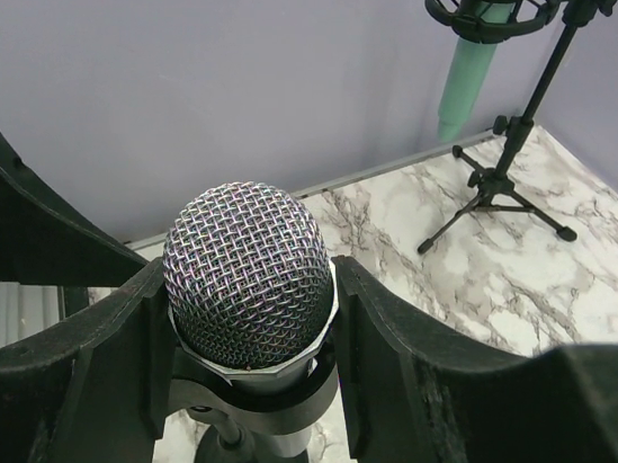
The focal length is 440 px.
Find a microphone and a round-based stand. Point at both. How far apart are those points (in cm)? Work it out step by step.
Microphone: at (248, 270), depth ≈ 10.5 cm
Round-based stand: at (245, 459), depth ≈ 40.2 cm
Offset across the image ≈ 21.5 cm
Depth offset = 40.2 - 10.5 = 29.7 cm
Distance = √(offset across the image² + depth offset²) = √(21.5² + 29.7²) = 36.7 cm
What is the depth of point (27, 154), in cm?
47.0
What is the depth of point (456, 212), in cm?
59.4
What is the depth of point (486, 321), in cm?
49.8
